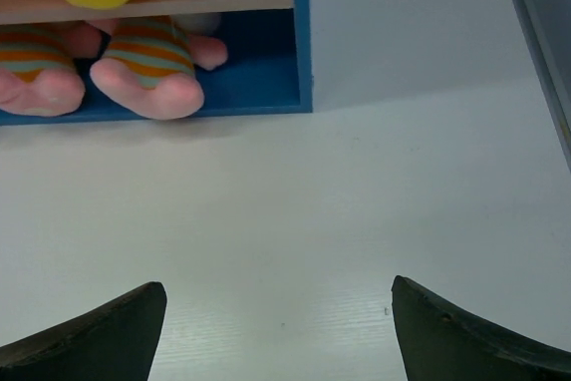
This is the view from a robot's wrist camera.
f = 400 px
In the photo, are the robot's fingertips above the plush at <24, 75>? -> No.
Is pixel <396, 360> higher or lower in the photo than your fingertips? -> Pixel <396, 360> is lower in the photo.
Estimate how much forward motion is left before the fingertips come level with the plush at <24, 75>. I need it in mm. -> That'd be 265 millimetres.
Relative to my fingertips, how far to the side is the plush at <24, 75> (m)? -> 0.239 metres to the left, approximately.
